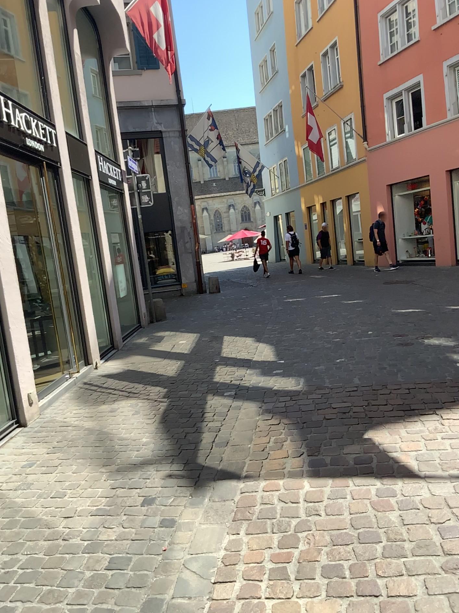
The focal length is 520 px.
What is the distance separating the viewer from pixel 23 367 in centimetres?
427

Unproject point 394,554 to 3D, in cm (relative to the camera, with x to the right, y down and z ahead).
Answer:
(65, 97, 205)

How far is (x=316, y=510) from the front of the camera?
245 cm

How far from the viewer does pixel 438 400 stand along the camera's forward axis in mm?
3612

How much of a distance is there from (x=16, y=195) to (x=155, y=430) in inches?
102

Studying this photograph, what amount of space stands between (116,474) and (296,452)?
3.58 feet

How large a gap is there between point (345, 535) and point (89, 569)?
110cm

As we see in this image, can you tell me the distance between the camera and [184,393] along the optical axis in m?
4.65

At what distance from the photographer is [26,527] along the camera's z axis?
2.59m

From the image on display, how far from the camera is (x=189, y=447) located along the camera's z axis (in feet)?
11.3

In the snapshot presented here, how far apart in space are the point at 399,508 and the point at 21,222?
4039 mm

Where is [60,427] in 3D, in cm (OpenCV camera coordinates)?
(-132, 95, 408)

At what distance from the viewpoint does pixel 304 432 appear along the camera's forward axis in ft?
11.2

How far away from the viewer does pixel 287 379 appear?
4.72m

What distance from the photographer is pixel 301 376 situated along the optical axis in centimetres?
473

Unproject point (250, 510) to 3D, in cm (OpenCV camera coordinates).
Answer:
(10, 100, 255)

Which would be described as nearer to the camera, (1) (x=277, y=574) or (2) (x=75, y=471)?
(1) (x=277, y=574)

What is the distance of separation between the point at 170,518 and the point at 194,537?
0.23 metres

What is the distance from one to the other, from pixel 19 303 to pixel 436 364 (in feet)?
11.6
